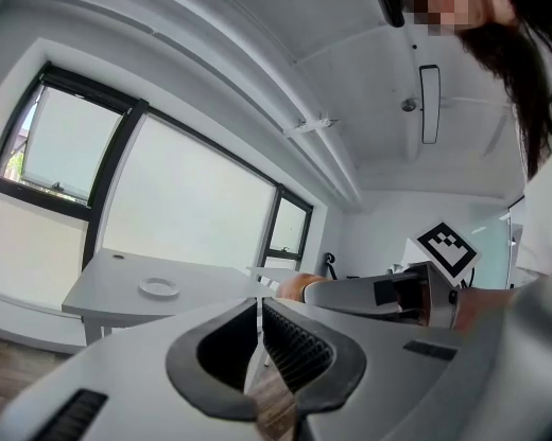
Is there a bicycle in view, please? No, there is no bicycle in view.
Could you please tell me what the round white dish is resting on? A white table
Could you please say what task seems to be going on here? Someone operating a hand-held gripper
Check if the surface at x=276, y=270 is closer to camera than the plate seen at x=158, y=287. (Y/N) N.
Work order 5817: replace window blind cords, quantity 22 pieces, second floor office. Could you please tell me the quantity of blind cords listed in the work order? 22 pieces
